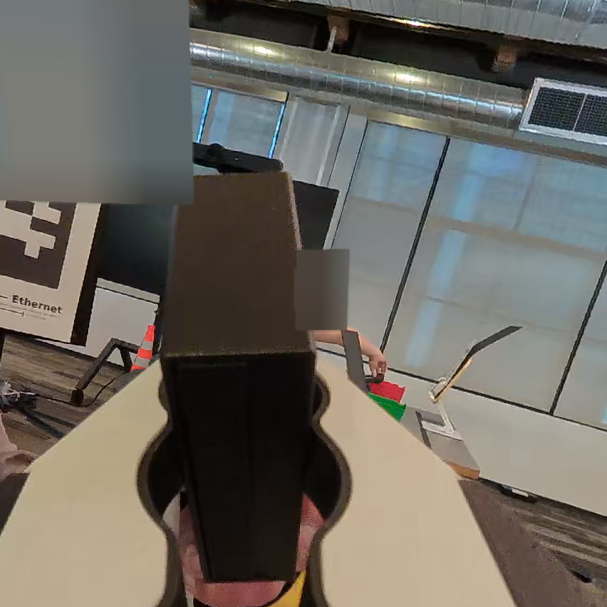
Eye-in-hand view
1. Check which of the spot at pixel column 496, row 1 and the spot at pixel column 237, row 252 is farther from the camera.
The spot at pixel column 496, row 1
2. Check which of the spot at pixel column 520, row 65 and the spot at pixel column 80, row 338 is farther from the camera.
The spot at pixel column 520, row 65
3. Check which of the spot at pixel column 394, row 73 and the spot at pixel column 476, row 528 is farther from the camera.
The spot at pixel column 394, row 73
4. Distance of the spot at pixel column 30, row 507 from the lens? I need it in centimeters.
7.8 cm
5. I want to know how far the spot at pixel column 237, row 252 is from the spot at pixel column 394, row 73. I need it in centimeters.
485.7 cm
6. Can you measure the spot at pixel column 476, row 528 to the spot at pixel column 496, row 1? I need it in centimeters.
361.7 cm
